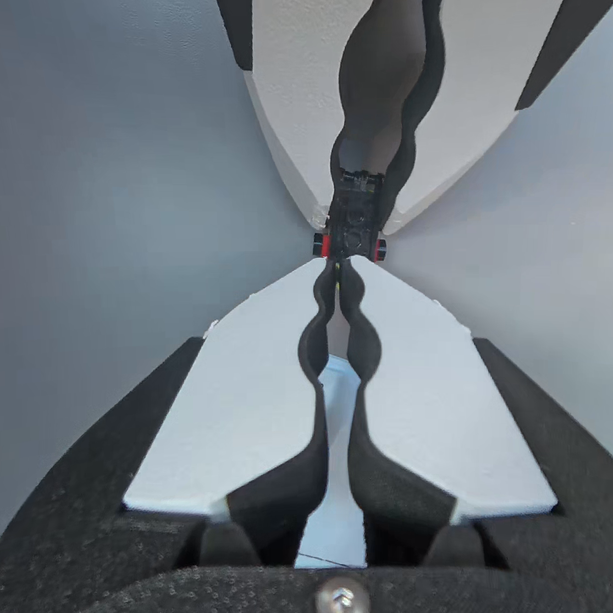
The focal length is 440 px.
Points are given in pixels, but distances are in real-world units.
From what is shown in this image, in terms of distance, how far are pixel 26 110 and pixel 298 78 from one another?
0.102 metres

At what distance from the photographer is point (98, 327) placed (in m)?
0.163

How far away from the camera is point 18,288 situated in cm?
16.0

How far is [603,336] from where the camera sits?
0.168 meters

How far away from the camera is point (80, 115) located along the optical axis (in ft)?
0.504

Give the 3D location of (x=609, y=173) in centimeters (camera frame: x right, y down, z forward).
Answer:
(11.8, -5.2, 16.0)

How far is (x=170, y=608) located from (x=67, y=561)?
18 mm

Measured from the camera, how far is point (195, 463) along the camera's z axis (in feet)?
0.232

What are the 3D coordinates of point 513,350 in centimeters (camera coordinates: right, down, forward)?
(8.3, 1.7, 16.8)

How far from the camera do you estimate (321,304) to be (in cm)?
10.5

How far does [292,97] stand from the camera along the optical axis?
109mm

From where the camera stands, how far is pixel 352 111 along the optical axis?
6.12 inches

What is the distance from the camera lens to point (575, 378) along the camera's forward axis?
6.68 inches

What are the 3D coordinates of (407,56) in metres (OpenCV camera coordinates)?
(0.037, -0.089, 0.153)
